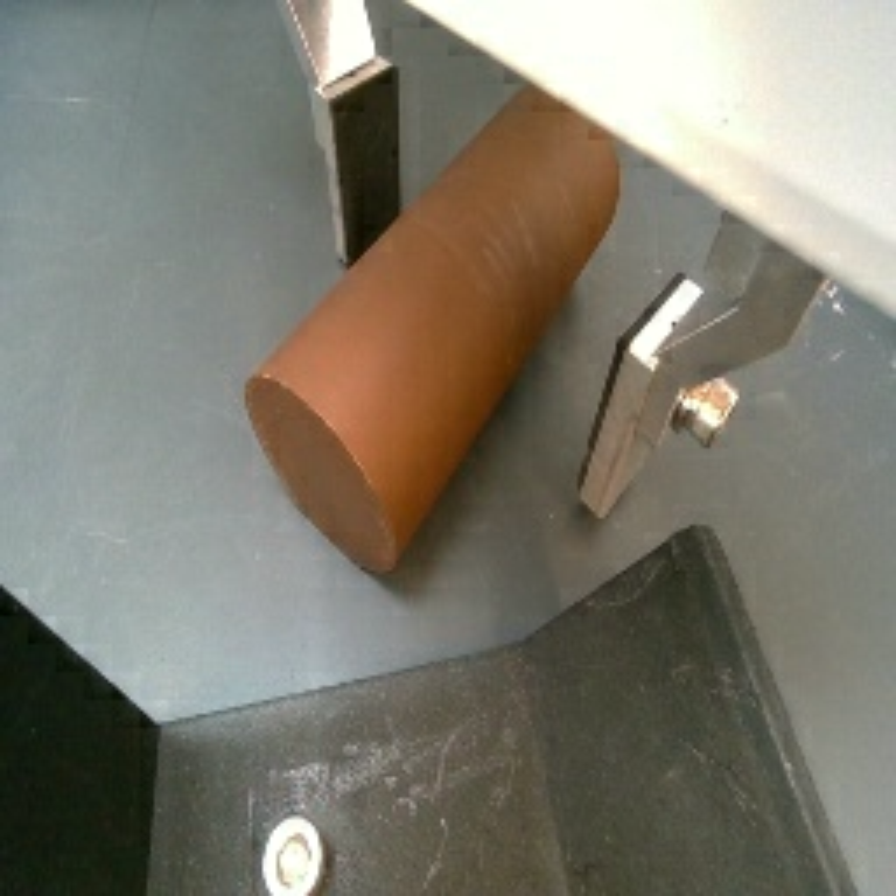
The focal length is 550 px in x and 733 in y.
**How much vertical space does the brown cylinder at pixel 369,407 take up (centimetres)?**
It's 4.0 cm tall.

